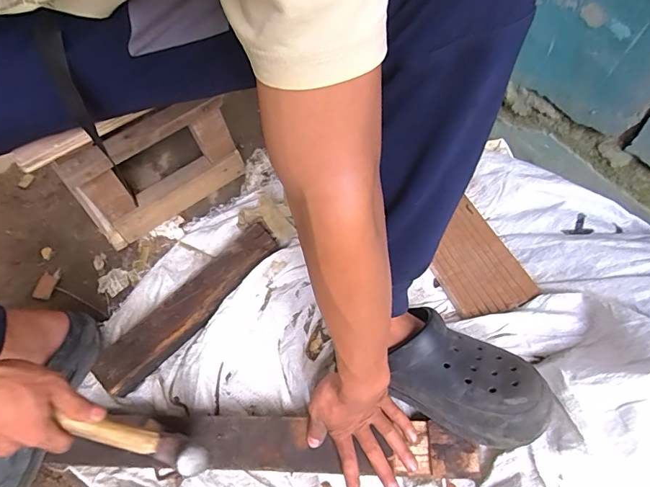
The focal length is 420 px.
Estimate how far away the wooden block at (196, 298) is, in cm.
63.5
